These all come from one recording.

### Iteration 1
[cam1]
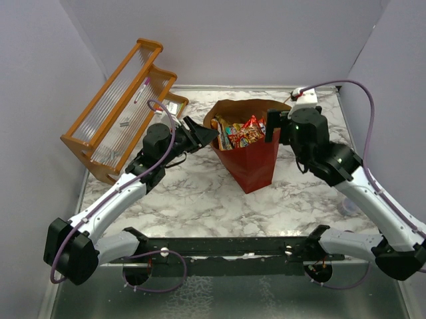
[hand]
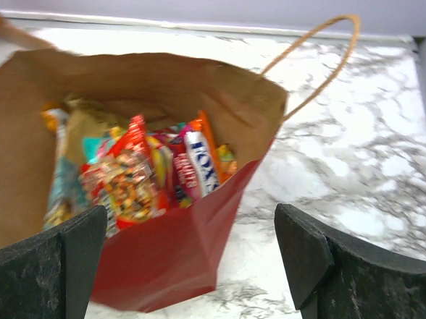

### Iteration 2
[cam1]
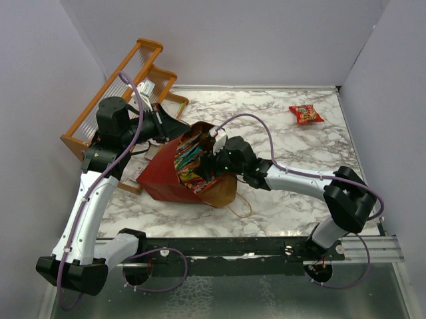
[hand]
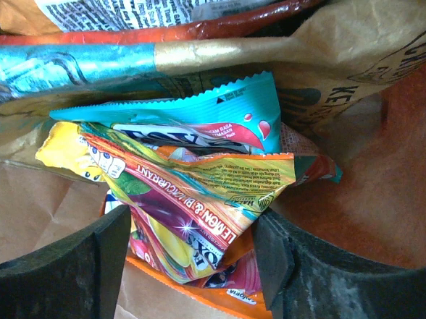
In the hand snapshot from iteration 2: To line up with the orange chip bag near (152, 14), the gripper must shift left.
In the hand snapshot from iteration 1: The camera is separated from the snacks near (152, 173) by 26 centimetres.
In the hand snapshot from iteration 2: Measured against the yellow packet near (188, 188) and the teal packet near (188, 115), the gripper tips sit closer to the yellow packet.
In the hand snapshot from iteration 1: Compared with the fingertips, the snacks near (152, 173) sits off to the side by 4 centimetres to the left.
